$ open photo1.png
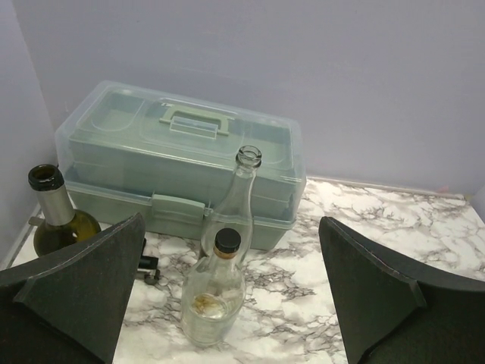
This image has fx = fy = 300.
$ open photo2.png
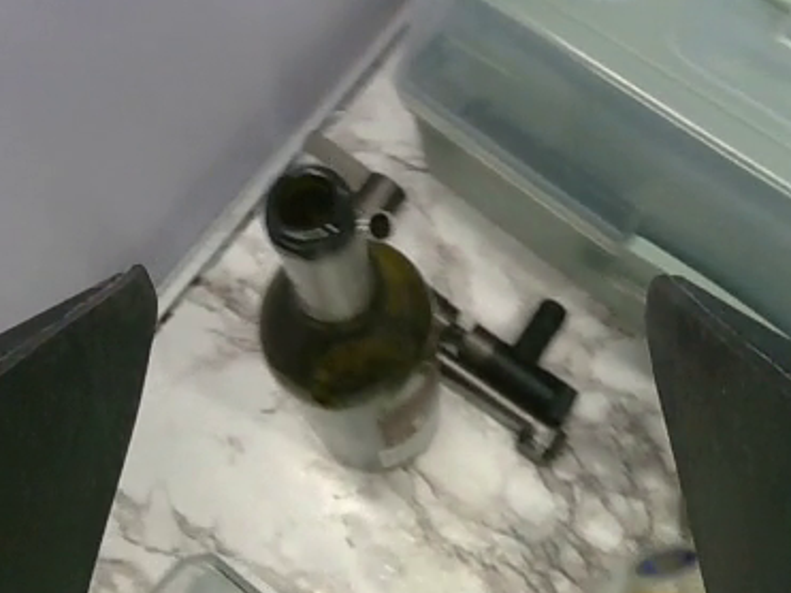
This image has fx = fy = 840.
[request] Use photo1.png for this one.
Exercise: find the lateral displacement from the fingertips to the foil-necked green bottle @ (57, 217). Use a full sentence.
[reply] The off-center distance of the foil-necked green bottle @ (57, 217) from the gripper centerline is 0.196 m left.
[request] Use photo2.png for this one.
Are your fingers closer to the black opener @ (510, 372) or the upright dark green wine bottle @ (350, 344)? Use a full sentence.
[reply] Between the upright dark green wine bottle @ (350, 344) and the black opener @ (510, 372), the end-of-arm tool is nearest to the upright dark green wine bottle.
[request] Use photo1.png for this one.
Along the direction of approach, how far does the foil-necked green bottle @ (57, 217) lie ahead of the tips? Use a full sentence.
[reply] Counting only the direction the gripper points, the foil-necked green bottle @ (57, 217) is ahead of the jaw tips by 0.098 m.
